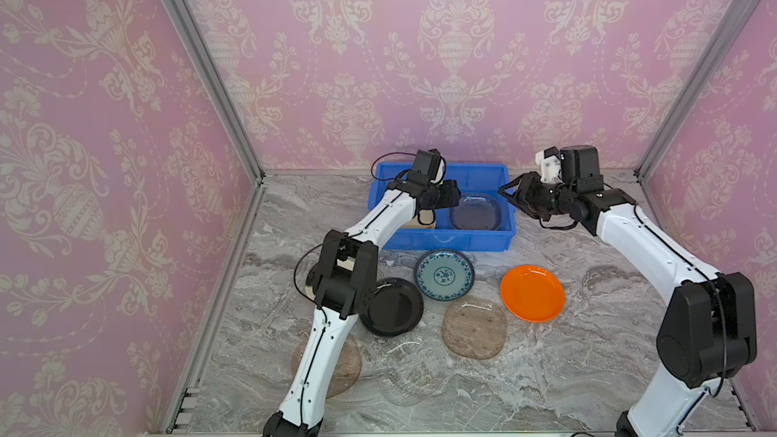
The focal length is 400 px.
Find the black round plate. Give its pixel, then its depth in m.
(386, 311), 0.946 m
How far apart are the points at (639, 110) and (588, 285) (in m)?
0.50
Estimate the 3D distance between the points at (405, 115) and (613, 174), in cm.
66.3
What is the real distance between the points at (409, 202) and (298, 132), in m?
0.55
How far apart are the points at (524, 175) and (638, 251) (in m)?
0.30
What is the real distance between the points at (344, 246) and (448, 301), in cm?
36.0
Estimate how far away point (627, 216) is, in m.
0.61
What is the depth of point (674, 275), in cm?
50.9
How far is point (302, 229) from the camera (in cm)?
110.7
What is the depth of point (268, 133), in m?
1.17
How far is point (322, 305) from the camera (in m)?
0.67
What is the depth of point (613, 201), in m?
0.65
